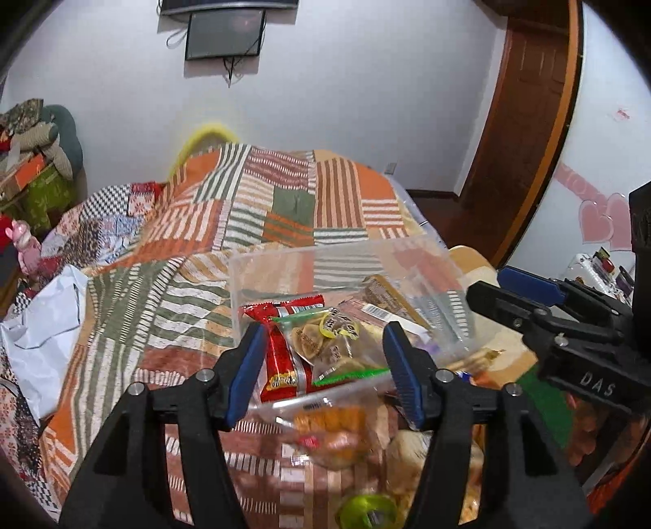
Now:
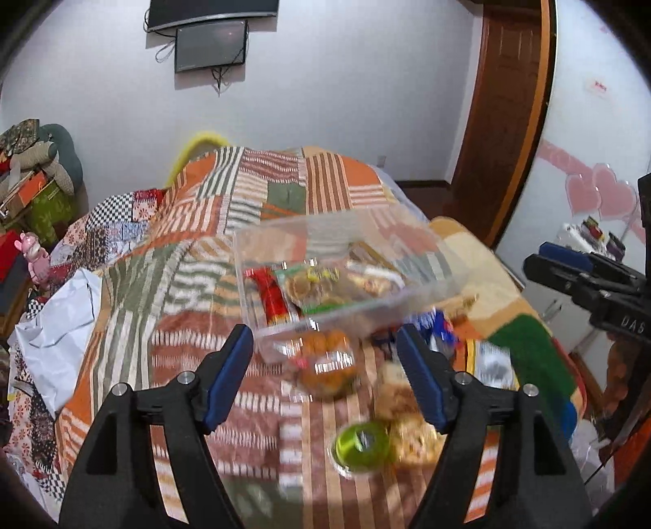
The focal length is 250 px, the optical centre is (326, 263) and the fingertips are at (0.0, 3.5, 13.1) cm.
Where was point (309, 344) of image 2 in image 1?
[319, 417]
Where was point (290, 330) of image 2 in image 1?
[297, 407]
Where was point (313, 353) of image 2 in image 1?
[323, 426]
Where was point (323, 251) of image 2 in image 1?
[333, 280]
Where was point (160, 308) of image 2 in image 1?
[144, 339]
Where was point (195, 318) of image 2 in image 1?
[183, 357]
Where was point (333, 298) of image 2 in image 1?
[350, 362]
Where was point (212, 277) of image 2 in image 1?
[204, 307]
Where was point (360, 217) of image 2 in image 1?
[376, 242]
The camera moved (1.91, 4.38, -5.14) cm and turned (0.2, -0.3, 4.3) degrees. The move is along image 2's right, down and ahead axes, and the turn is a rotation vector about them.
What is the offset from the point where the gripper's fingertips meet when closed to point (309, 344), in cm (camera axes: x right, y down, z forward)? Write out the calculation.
Same point in image 1: (319, 417)
Lens distortion: too large to triangulate
Depth by eye ~ 20.3 cm
Right of the camera ~ -1.4 cm
Down from the camera ~ 6.8 cm
Offset = (right, down, depth) - fingertips = (-1.4, 6.8, 20.3) - (0.0, 3.5, 13.1) = (-1.4, 3.3, 7.2) cm
Would the fingertips close on that exact spot? no
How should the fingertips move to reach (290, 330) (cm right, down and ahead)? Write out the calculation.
Same point in image 1: (297, 407)
Lens distortion: too large to triangulate
Depth by eye ~ 20.0 cm
Right of the camera ~ -3.0 cm
Down from the camera ~ 5.5 cm
Offset = (right, down, depth) - fingertips = (-3.0, 5.5, 20.0) - (0.0, 3.5, 13.1) = (-3.0, 2.0, 6.9) cm
Would the fingertips close on that exact spot? no
